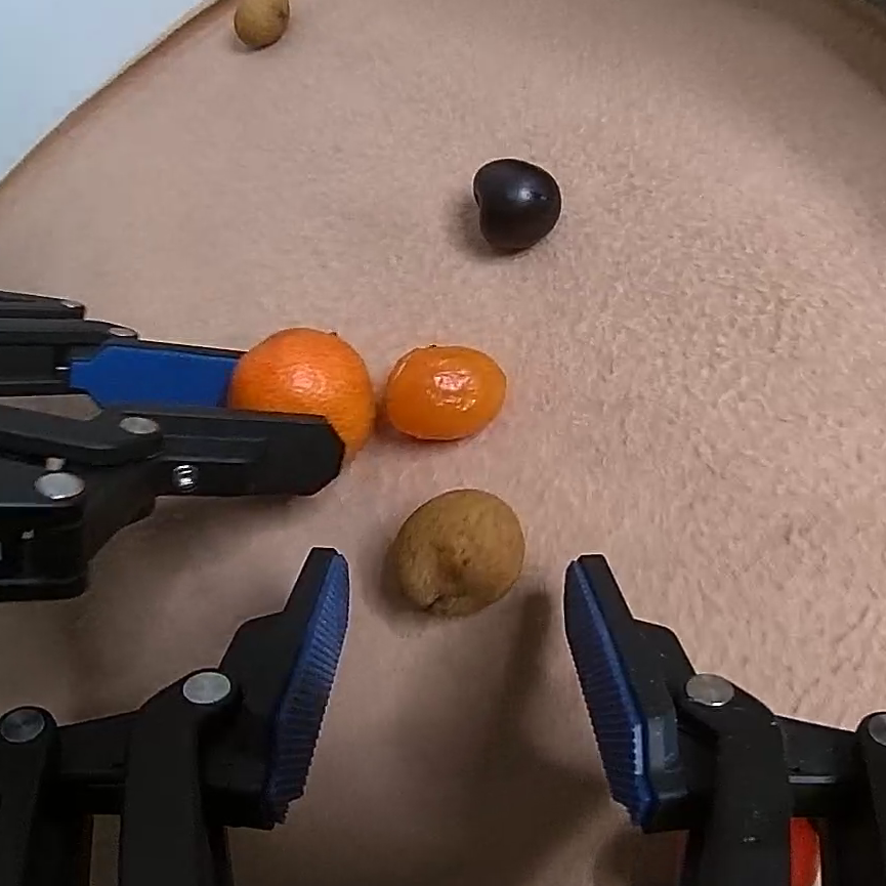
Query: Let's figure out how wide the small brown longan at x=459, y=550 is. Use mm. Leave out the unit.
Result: 28
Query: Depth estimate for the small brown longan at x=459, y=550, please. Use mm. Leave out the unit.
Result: 127
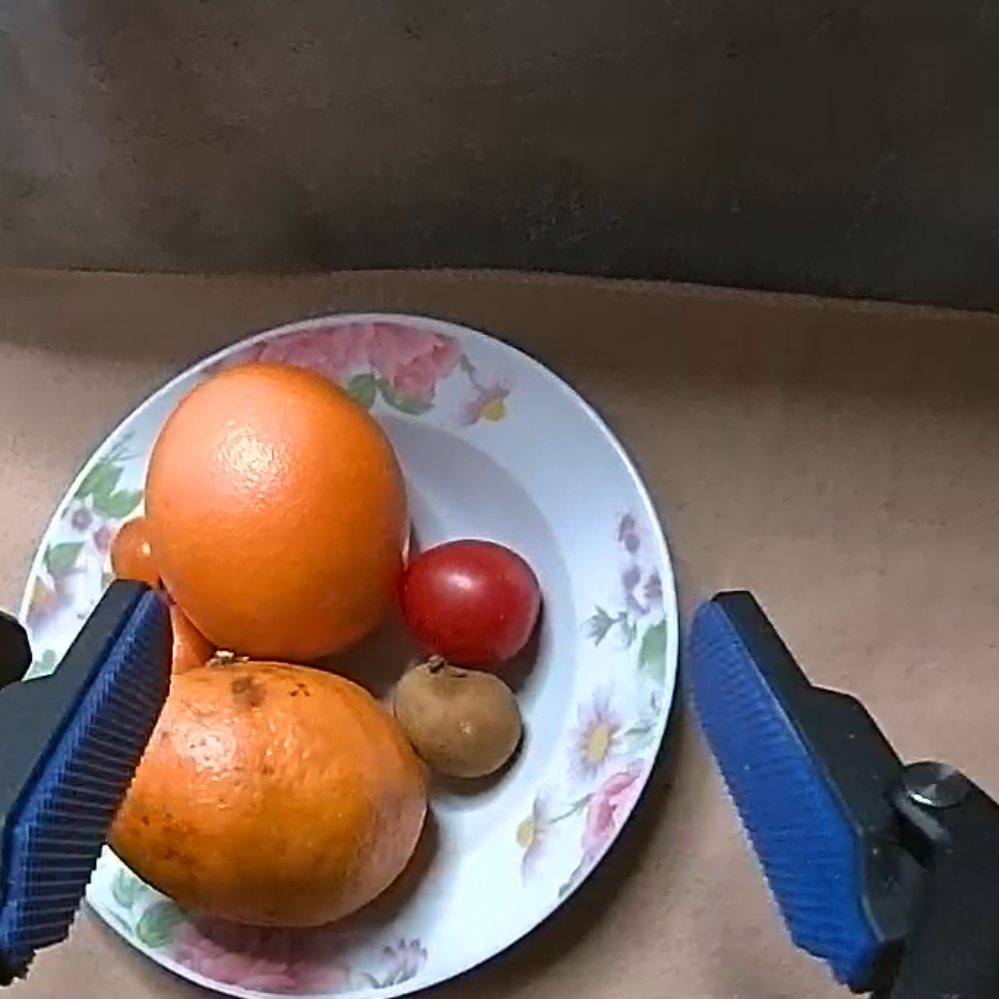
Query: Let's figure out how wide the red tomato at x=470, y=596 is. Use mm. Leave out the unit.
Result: 32
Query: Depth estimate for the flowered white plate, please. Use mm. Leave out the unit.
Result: 227
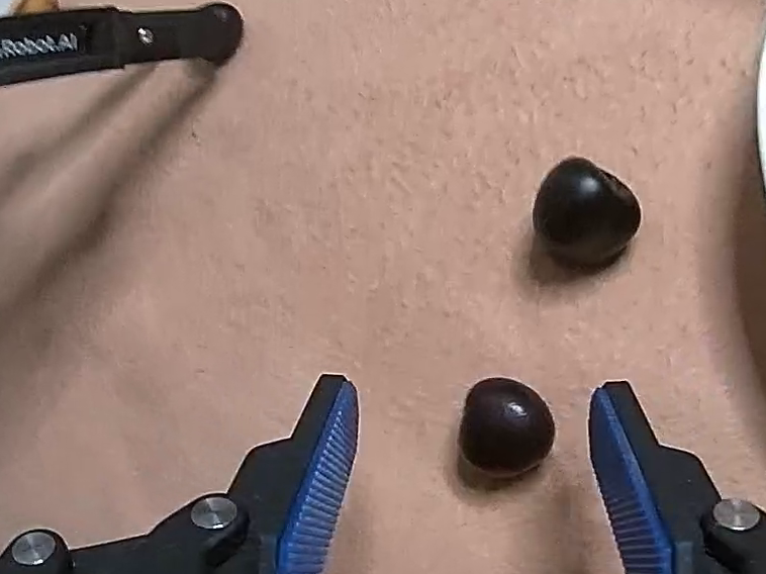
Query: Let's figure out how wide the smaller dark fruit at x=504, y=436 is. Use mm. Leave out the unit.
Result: 22
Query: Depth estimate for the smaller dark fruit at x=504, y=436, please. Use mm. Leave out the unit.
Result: 136
